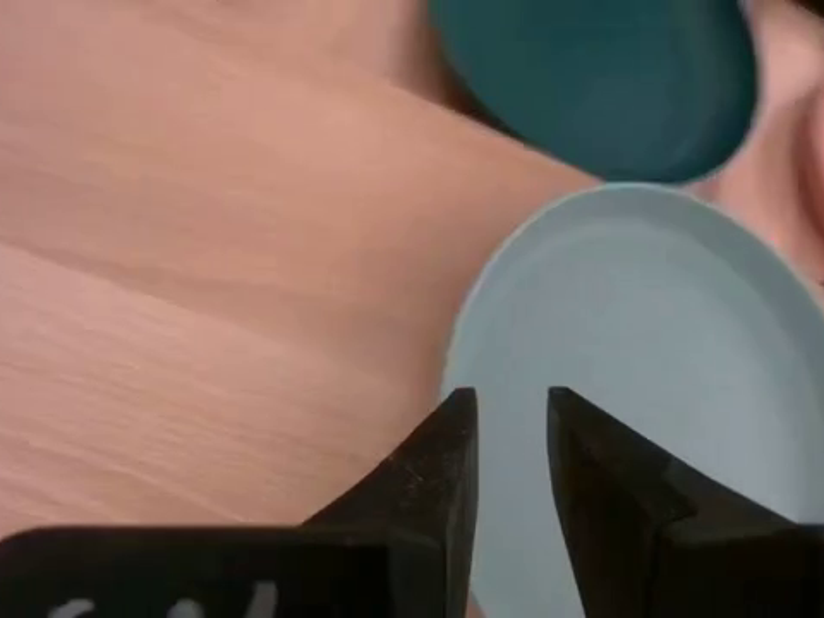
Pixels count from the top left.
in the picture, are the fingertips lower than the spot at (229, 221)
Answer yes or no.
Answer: Yes
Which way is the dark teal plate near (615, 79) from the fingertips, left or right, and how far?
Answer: 0.073 metres right
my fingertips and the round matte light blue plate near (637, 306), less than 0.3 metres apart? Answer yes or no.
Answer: Yes
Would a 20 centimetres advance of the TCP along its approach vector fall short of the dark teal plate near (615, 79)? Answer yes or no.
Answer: Yes
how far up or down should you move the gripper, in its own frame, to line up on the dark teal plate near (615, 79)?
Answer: 0.068 metres up
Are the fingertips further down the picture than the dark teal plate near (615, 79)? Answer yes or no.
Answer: Yes
